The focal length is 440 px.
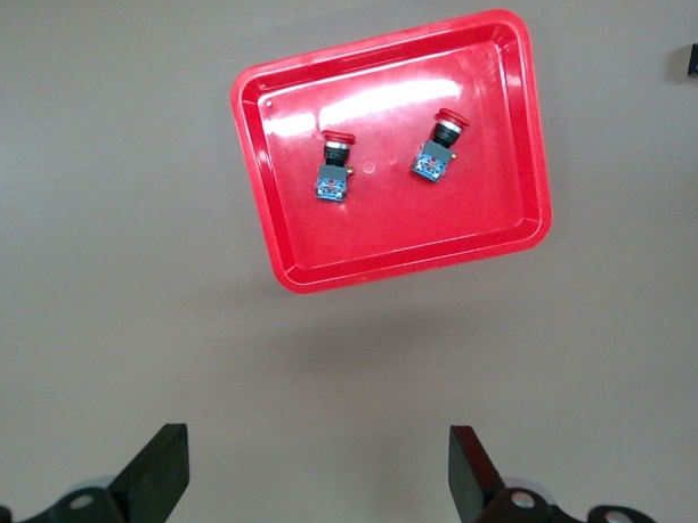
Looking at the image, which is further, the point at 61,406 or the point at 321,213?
the point at 61,406

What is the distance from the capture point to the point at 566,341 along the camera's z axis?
566 millimetres

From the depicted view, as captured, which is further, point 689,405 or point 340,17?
point 689,405

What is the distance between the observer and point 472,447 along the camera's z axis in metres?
0.132

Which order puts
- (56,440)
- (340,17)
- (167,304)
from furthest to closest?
1. (56,440)
2. (167,304)
3. (340,17)

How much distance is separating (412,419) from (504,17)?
49.5cm

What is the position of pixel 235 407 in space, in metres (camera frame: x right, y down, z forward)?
(-0.153, 0.198, 0.592)

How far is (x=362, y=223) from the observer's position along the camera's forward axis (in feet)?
1.783

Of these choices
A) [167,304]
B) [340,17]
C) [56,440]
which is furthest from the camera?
[56,440]

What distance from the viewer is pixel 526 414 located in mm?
585

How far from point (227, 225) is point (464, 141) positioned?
0.992ft

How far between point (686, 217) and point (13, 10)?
82.0cm

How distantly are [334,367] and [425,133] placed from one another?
31.5 cm

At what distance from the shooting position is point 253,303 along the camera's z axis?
0.564 metres

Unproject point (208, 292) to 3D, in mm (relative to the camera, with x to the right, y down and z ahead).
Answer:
(-179, 40, 562)

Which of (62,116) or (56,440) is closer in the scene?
(62,116)

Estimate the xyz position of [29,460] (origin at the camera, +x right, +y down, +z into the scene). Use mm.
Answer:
(-452, 282, 613)

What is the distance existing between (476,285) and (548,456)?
0.266 metres

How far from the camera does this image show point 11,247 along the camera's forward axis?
0.553 metres

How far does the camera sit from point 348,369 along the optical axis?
57.9 cm

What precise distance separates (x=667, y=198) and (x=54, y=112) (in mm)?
741

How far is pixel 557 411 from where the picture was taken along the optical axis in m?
0.584

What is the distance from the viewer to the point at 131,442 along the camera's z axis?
60.5 cm
